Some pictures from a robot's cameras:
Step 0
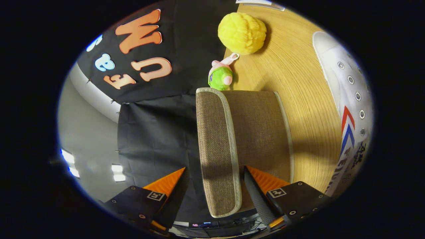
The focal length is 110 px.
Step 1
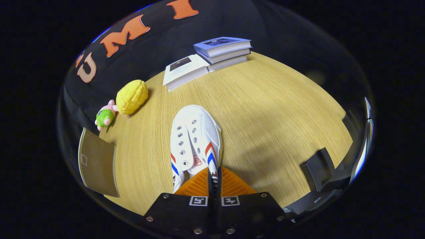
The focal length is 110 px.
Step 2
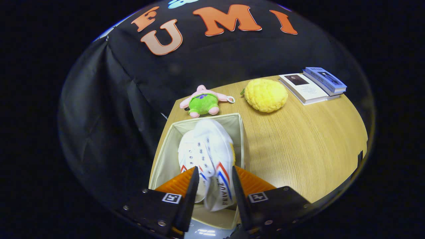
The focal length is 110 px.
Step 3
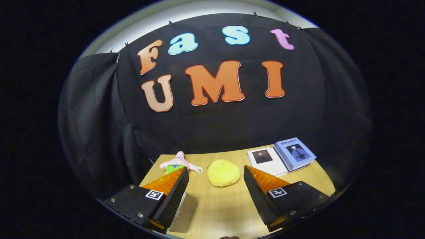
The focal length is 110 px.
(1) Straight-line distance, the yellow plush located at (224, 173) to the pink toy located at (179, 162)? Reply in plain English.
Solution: The yellow plush located at (224, 173) and the pink toy located at (179, 162) are 27.3 cm apart.
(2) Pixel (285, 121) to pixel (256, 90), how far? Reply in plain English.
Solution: Going straight from pixel (285, 121) to pixel (256, 90) covers 34.9 cm.
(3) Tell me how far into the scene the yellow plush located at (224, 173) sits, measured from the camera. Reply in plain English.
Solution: The range from the camera to the yellow plush located at (224, 173) is 43.3 cm.
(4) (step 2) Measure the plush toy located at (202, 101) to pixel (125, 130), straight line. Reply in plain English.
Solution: In the real scene, the plush toy located at (202, 101) and pixel (125, 130) are separated by 67.8 cm, point to point.
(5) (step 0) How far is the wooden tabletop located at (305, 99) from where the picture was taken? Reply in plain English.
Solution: The depth of the wooden tabletop located at (305, 99) is 14.0 cm.
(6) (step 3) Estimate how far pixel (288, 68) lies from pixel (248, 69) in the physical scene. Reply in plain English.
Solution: The distance separating pixel (248, 69) and pixel (288, 68) is roughly 31.2 cm.
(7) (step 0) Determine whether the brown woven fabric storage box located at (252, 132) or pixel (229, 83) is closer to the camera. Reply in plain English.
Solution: Depth-wise, of the brown woven fabric storage box located at (252, 132) and pixel (229, 83), the nearer is the brown woven fabric storage box located at (252, 132).
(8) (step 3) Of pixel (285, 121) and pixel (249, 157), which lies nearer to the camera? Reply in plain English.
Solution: Of pixel (285, 121) and pixel (249, 157), nearest the camera position is pixel (249, 157).
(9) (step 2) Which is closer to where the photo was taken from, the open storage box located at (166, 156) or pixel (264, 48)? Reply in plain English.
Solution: From the camera's viewpoint, the closer of the open storage box located at (166, 156) and pixel (264, 48) is the open storage box located at (166, 156).
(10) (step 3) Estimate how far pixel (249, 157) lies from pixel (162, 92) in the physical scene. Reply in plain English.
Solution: The direct distance between pixel (162, 92) and pixel (249, 157) works out to 77.9 cm.
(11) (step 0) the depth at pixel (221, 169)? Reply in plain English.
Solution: The distance from the camera to pixel (221, 169) comes out to 12.7 cm.
